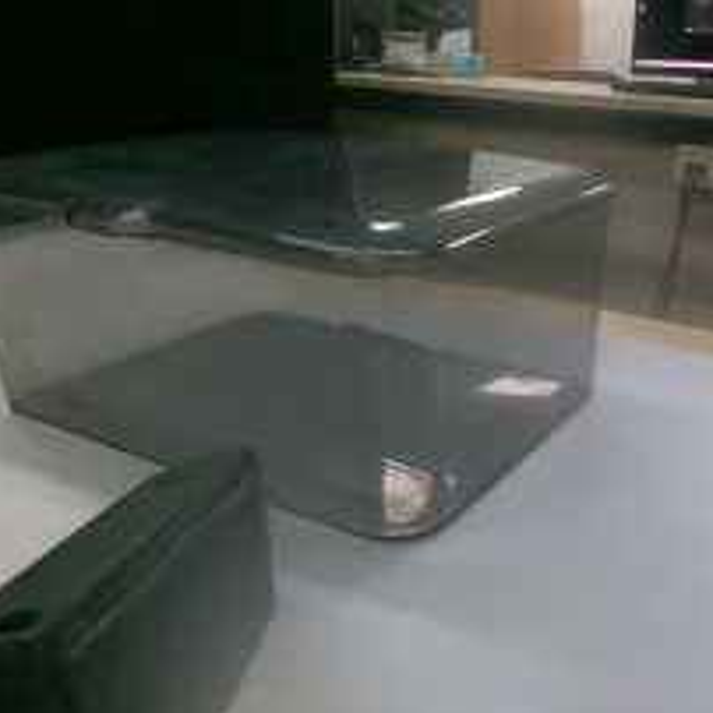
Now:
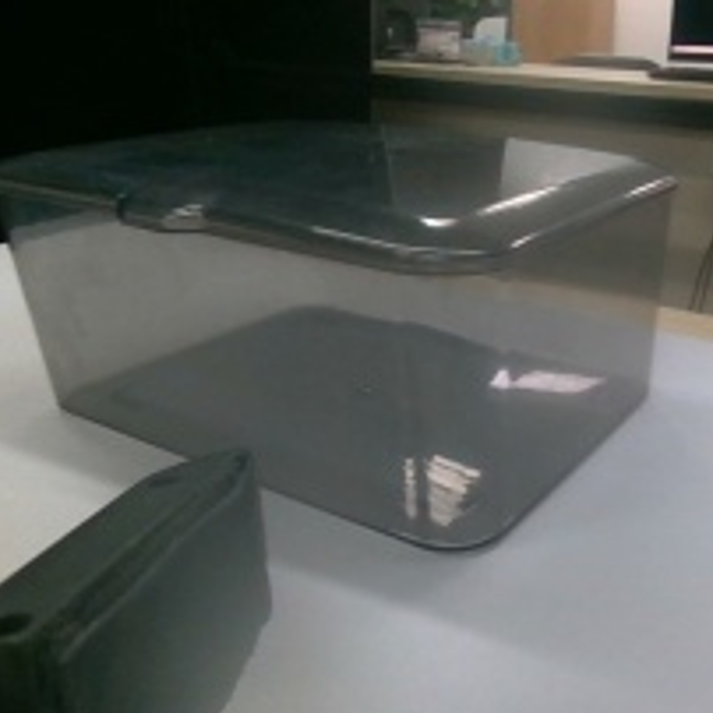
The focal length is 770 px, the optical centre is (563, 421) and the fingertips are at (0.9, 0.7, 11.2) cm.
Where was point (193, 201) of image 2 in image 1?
[139, 205]
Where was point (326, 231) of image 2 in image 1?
[270, 234]
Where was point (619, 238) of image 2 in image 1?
[561, 243]
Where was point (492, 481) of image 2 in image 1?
[433, 476]
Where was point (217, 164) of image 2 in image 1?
[166, 170]
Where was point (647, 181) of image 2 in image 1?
[587, 189]
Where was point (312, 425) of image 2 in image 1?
[260, 423]
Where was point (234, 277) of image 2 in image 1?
[184, 281]
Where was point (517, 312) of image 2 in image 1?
[453, 313]
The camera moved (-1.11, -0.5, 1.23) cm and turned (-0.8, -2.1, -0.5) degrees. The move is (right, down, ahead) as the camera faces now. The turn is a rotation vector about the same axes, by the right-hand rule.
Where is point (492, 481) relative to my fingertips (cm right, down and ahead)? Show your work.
Match in image 1: (433, 476)
Lens distortion: small
Corrected for the turn = (433, 476) rotated by (0.8, 2.1, 0.5) degrees = (462, 464)
Shift in x = 462 − 492 = -30 px
Pixels from centre = 462 − 563 = -101 px
Depth = (focal length × move right − pixels from centre × move ahead) ÷ shift = (770 × (-1.11) − (-101) × 1.23) ÷ (-30) = (-854.7 − (-124.23)) ÷ (-30) = -730.47 ÷ (-30) = 24.3 cm
Right of the camera = (x − centre x) × depth ÷ focal length = (492 − 563) × 24.3 ÷ 770 = -2.2 cm
Down from the camera = (y − centre y) × depth ÷ focal length = (481 − 421) × 24.3 ÷ 770 = 1.9 cm
From the fingertips = (right, down, depth) − fingertips = (-2.2, 1.9, 24.3) − (0.9, 0.7, 11.2) = (-3.1, 1.2, 13.1) cm
Between the fingers? no
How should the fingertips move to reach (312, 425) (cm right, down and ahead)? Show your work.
Match in image 1: (260, 423)
Lens distortion: small
Corrected for the turn = (260, 423) rotated by (0.8, 2.1, 0.5) degrees = (292, 410)
Shift in x = 292 − 312 = -20 px
Pixels from centre = 292 − 563 = -271 px
Depth = (focal length × move right − pixels from centre × move ahead) ÷ shift = (770 × (-1.11) − (-271) × 1.23) ÷ (-20) = (-854.7 − (-333.33)) ÷ (-20) = -521.37 ÷ (-20) = 26.1 cm
Right of the camera = (x − centre x) × depth ÷ focal length = (312 − 563) × 26.1 ÷ 770 = -8.5 cm
Down from the camera = (y − centre y) × depth ÷ focal length = (425 − 421) × 26.1 ÷ 770 = 0.1 cm
From the fingertips = (right, down, depth) − fingertips = (-8.5, 0.1, 26.1) − (0.9, 0.7, 11.2) = (-9.4, -0.6, 14.9) cm
Between the fingers? no
